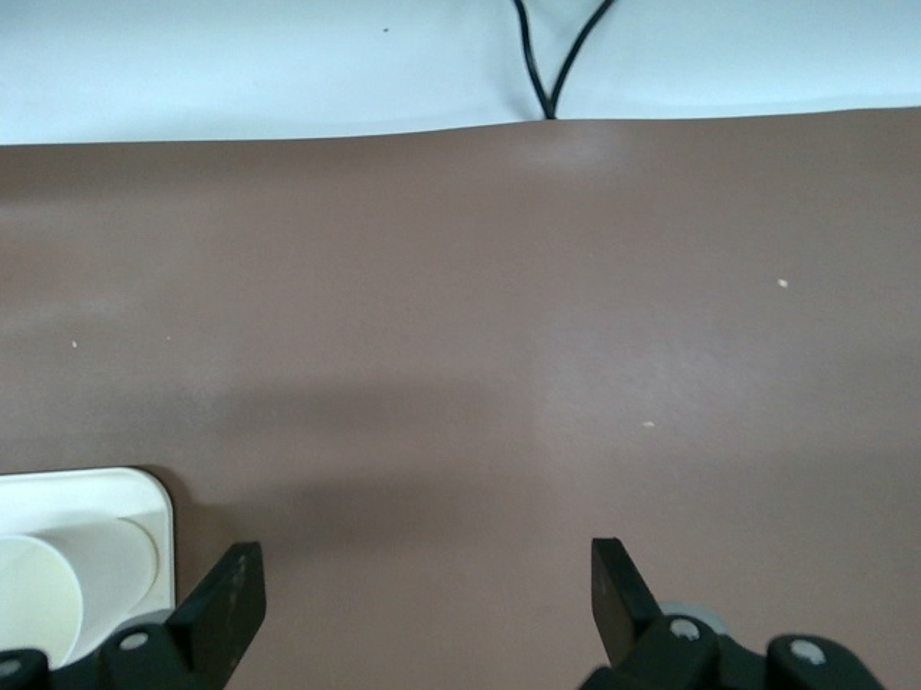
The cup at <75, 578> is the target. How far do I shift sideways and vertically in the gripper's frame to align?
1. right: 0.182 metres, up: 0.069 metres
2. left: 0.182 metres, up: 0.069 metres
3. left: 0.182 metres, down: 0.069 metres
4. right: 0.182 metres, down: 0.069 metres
3.
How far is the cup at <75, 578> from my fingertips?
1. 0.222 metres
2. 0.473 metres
1.
